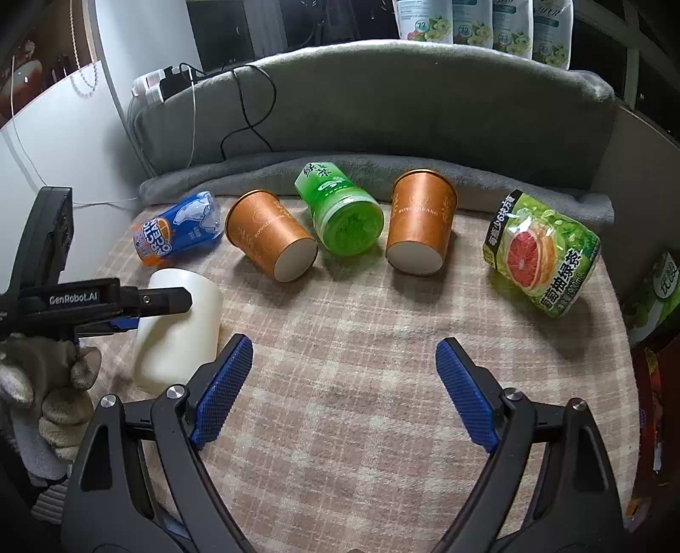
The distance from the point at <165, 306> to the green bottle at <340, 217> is 15.8 centimetres.
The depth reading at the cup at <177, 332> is 15.7 centimetres.
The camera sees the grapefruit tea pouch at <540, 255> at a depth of 15.7 centimetres.
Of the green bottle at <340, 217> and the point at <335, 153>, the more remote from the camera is the point at <335, 153>.
